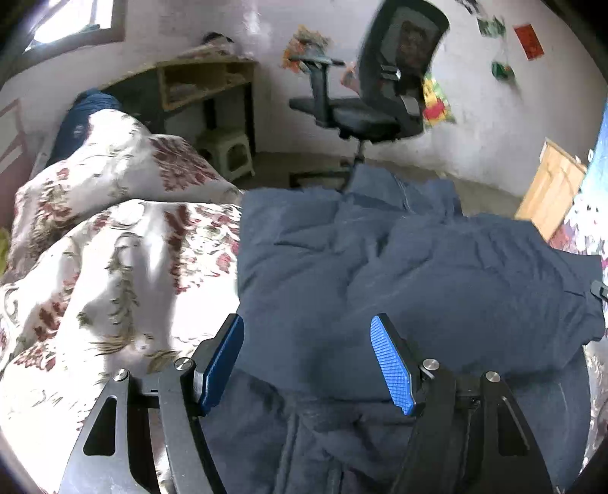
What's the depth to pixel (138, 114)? 397 millimetres
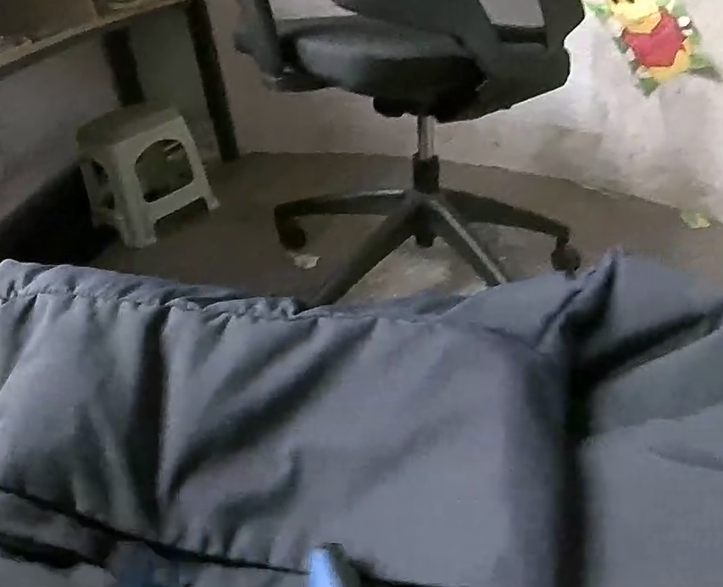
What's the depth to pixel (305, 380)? 141 millimetres
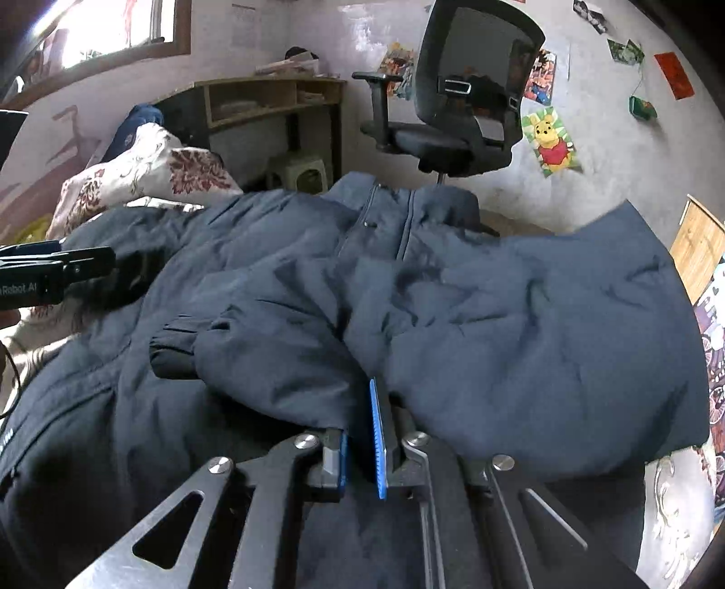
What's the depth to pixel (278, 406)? 102 millimetres
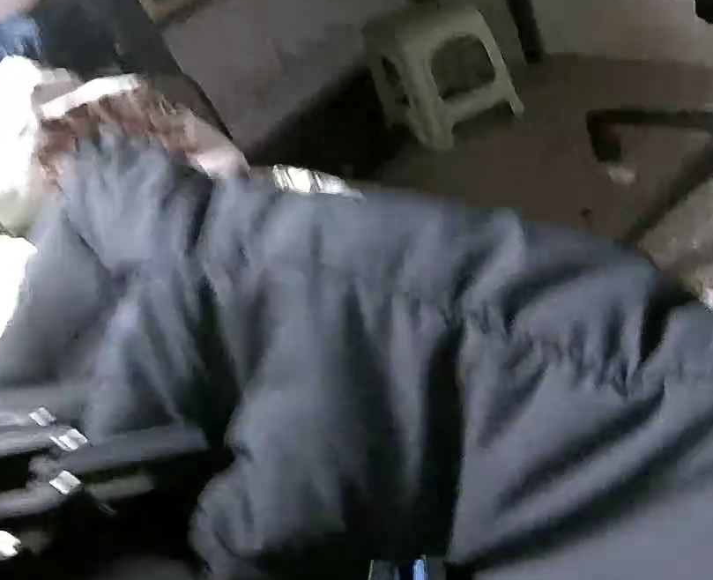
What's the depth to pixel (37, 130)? 431 millimetres
